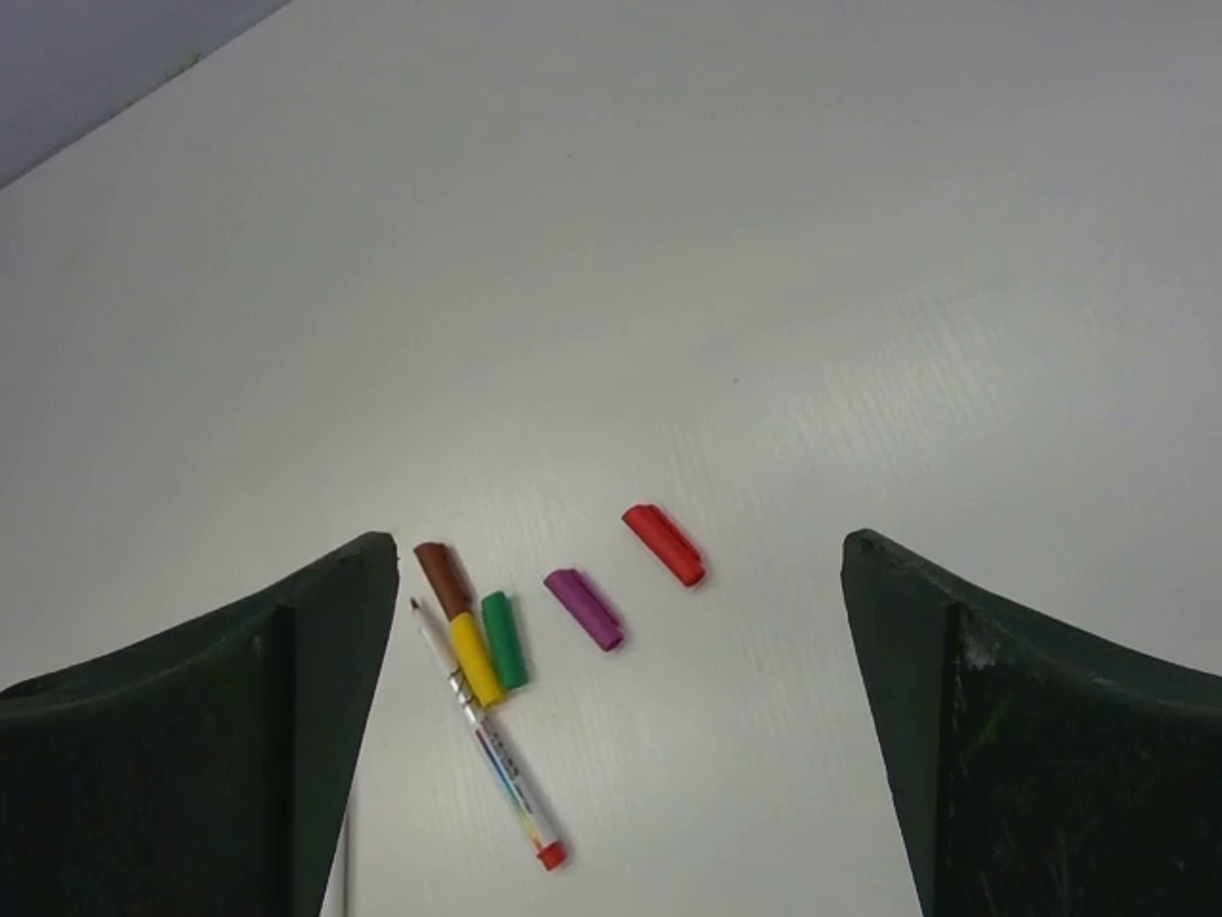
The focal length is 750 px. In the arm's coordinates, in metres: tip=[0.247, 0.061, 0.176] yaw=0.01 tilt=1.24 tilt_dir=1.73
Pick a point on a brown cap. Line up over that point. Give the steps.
Brown cap: at (434, 554)
Spot straight below the gripper: (781, 628)
Error right in the image ≈ -0.158 m
Error up in the image ≈ 0.040 m
Image right, in the arm's axes = (cos(yaw), sin(yaw)) = (cos(0.01), sin(0.01)) = (1.000, 0.010)
Image up, in the arm's axes = (-sin(yaw), cos(yaw)) = (-0.010, 1.000)
Move = error right · image right + error up · image up = -0.158 · (1.000, 0.010) + 0.040 · (-0.010, 1.000) = (-0.158, 0.038) m
Target = tip + move = (0.247, 0.061) + (-0.158, 0.038) = (0.089, 0.099) m
Length of the move = √((-0.158)² + 0.038²) = 0.163 m
Lined up before moving (within 0.02 m)? 0.163 ≥ 0.02, so no
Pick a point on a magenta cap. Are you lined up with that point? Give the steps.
Magenta cap: at (566, 583)
Spot straight below the gripper: (781, 628)
Error right in the image ≈ -0.089 m
Error up in the image ≈ 0.022 m
Image right, in the arm's axes = (cos(yaw), sin(yaw)) = (cos(0.01), sin(0.01)) = (1.000, 0.010)
Image up, in the arm's axes = (-sin(yaw), cos(yaw)) = (-0.010, 1.000)
Move = error right · image right + error up · image up = -0.089 · (1.000, 0.010) + 0.022 · (-0.010, 1.000) = (-0.089, 0.021) m
Target = tip + move = (0.247, 0.061) + (-0.089, 0.021) = (0.158, 0.082) m
Length of the move = √((-0.089)² + 0.021²) = 0.091 m
Lined up (within 0.02 m)? 0.091 ≥ 0.02, so no
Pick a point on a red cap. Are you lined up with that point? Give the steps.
Red cap: at (646, 520)
Spot straight below the gripper: (781, 628)
Error right in the image ≈ -0.052 m
Error up in the image ≈ 0.047 m
Image right, in the arm's axes = (cos(yaw), sin(yaw)) = (cos(0.01), sin(0.01)) = (1.000, 0.010)
Image up, in the arm's axes = (-sin(yaw), cos(yaw)) = (-0.010, 1.000)
Move = error right · image right + error up · image up = -0.052 · (1.000, 0.010) + 0.047 · (-0.010, 1.000) = (-0.052, 0.046) m
Target = tip + move = (0.247, 0.061) + (-0.052, 0.046) = (0.195, 0.107) m
Length of the move = √((-0.052)² + 0.046²) = 0.069 m
Lined up (within 0.02 m)? 0.069 ≥ 0.02, so no
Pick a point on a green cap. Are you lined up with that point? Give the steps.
Green cap: at (499, 610)
Spot straight below the gripper: (781, 628)
Error right in the image ≈ -0.122 m
Error up in the image ≈ 0.012 m
Image right, in the arm's axes = (cos(yaw), sin(yaw)) = (cos(0.01), sin(0.01)) = (1.000, 0.010)
Image up, in the arm's axes = (-sin(yaw), cos(yaw)) = (-0.010, 1.000)
Move = error right · image right + error up · image up = -0.122 · (1.000, 0.010) + 0.012 · (-0.010, 1.000) = (-0.122, 0.011) m
Target = tip + move = (0.247, 0.061) + (-0.122, 0.011) = (0.125, 0.072) m
Length of the move = √((-0.122)² + 0.011²) = 0.122 m
Lined up (within 0.02 m)? 0.122 ≥ 0.02, so no
